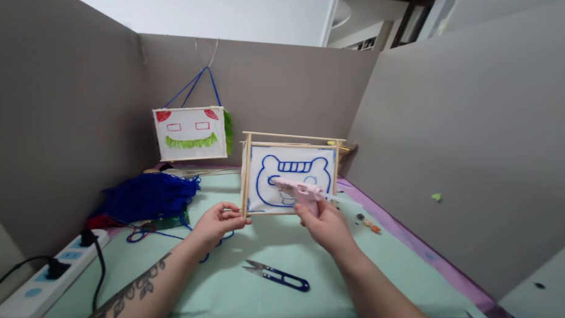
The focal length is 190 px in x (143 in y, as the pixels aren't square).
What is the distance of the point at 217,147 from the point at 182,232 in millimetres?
296

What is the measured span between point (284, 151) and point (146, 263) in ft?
1.272

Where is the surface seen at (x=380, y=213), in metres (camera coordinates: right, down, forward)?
(0.277, 0.210, 0.636)

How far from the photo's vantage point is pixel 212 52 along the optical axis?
1.811ft

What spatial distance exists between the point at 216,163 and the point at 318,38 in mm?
2132

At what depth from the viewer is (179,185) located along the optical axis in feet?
1.579

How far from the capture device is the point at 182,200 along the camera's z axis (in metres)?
0.471

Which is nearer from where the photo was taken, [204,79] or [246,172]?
[246,172]

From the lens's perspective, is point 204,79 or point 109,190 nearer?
point 109,190

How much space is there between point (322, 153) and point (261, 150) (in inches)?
5.34

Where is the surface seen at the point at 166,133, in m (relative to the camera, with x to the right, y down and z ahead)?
(-0.324, -0.093, 0.490)

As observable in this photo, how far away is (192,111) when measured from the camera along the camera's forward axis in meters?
0.492

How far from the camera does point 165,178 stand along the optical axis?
48.2cm

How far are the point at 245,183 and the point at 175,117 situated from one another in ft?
1.066

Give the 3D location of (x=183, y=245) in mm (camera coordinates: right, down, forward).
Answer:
(-166, 193, 311)

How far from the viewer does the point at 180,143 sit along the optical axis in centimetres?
50.8

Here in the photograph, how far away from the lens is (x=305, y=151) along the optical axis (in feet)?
1.415

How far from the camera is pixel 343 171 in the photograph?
846 millimetres

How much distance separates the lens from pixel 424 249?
0.528m

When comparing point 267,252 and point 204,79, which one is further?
point 204,79

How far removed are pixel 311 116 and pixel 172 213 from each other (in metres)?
0.810
